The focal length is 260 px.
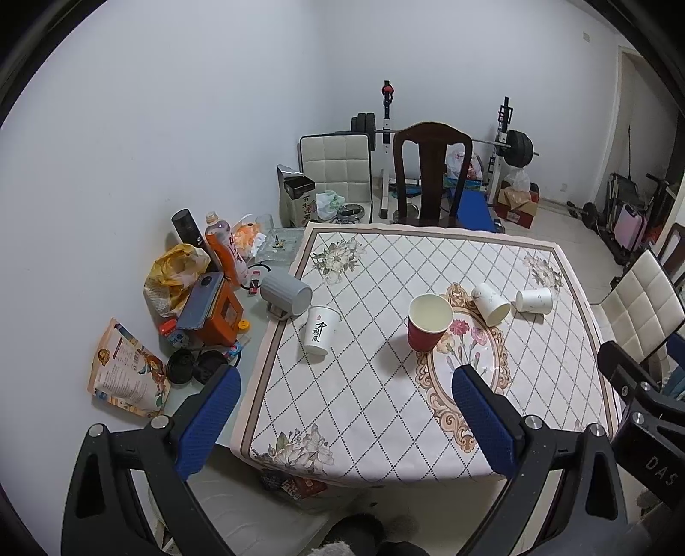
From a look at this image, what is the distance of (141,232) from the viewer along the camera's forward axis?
0.469 m

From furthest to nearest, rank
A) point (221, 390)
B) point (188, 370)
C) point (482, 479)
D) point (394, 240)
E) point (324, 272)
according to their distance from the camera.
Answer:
1. point (394, 240)
2. point (324, 272)
3. point (188, 370)
4. point (482, 479)
5. point (221, 390)

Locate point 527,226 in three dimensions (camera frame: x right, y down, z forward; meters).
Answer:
(1.717, -0.595, 1.980)

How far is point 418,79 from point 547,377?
7.533 feet

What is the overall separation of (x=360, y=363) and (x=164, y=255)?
20.25 inches

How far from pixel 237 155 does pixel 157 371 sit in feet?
2.520

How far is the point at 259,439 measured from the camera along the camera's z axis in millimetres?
442

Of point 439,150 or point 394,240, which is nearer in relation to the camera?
point 394,240

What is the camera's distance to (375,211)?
2.198 m

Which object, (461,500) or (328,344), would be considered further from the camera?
(461,500)

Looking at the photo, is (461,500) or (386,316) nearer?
(386,316)

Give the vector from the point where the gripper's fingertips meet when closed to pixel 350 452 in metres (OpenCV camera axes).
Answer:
(0.012, 0.265, 0.289)

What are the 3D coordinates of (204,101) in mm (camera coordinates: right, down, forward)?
(-430, -583, 569)

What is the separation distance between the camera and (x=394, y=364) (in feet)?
1.749

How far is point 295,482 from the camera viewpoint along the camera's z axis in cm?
61.3

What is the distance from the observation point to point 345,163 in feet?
4.618

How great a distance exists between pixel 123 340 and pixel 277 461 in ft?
1.350

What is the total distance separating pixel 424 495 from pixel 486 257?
99.4 cm

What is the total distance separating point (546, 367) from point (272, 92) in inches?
57.64

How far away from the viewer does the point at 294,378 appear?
0.530 m

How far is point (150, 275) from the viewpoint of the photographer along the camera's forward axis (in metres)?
0.484

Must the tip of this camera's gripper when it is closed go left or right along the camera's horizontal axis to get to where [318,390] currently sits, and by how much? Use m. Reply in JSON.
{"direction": "left", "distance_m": 0.053}

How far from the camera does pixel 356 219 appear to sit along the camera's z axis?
55.78 inches

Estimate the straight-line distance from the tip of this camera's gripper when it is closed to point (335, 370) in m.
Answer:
0.428

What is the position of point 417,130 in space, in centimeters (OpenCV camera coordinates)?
(36.8, -80.5, 111.8)

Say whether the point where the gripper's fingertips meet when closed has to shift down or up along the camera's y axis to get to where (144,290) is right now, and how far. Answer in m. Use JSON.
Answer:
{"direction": "up", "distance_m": 0.034}

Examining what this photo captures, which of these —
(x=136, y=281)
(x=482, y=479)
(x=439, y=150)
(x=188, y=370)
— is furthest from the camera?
(x=439, y=150)
